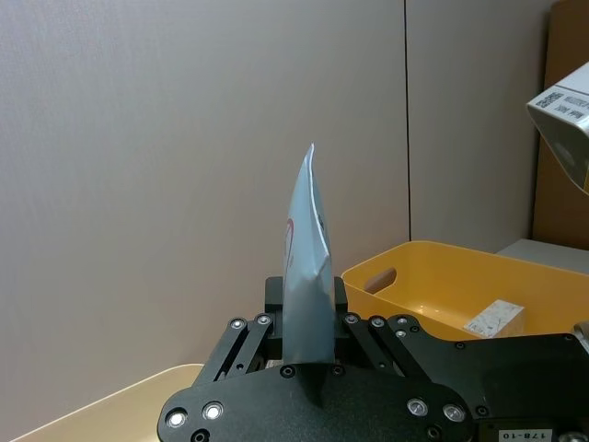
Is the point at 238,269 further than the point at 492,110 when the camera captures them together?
No

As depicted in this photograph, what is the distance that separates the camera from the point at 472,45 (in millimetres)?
626

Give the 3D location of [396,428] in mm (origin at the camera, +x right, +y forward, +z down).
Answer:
(27, 94, 54)

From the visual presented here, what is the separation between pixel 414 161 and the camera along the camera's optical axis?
23.32 inches

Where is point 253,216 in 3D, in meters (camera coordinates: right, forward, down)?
(-0.048, 0.436, -0.007)

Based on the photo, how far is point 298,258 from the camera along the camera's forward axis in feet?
0.41

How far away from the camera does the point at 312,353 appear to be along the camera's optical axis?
0.419 feet

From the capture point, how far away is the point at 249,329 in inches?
5.68

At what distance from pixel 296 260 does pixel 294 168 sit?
0.34 m

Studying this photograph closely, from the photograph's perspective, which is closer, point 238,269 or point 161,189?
point 161,189

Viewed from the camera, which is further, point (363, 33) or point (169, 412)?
point (363, 33)

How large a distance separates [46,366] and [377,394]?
0.35 metres

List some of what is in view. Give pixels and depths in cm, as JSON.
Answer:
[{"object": "carton", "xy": [496, 316], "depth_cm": 46.5}]

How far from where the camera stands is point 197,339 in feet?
1.38

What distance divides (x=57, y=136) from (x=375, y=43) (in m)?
0.41

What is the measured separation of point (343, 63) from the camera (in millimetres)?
473

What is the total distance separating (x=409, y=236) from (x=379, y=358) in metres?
0.52

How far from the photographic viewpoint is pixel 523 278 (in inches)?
19.49
